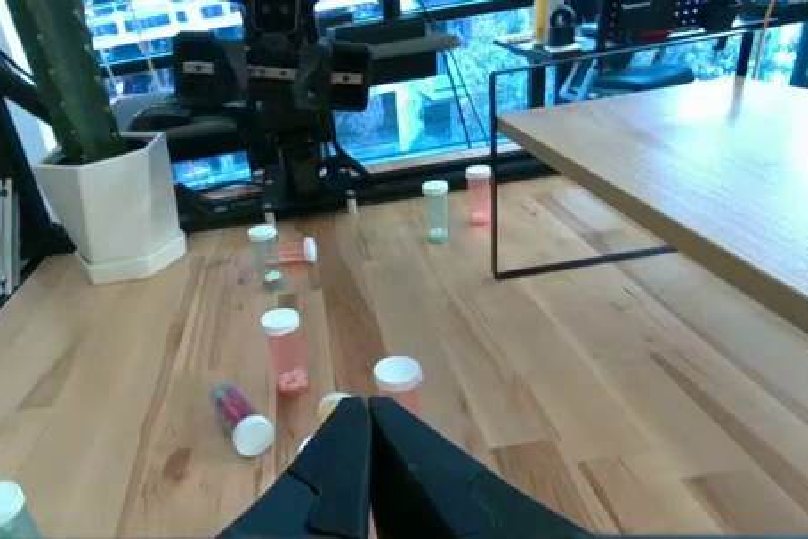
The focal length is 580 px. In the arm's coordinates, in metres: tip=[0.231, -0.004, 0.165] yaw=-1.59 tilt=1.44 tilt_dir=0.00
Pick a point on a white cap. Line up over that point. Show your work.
White cap: pixel (397, 370)
Spot straight below the gripper: below the image
Gap right in the image ≈ 0.018 m
Gap up in the image ≈ 0.191 m
Image right, in the arm's axes = (cos(yaw), sin(yaw)) = (cos(-1.59), sin(-1.59)) = (-0.019, -1.000)
Image up, in the arm's axes = (-sin(yaw), cos(yaw)) = (1.000, -0.019)
Move = gap right × image right + gap up × image up = 0.018 × (-0.019, -1.000) + 0.191 × (1.000, -0.019) = (0.191, -0.022) m
New position = tip + move = (0.231, -0.004) + (0.191, -0.022) = (0.422, -0.026) m
Length of the move = √(0.191² + (-0.022)²) = 0.192 m
Lined up to begin with (within 0.02 m)? 0.192 ≥ 0.02, so no
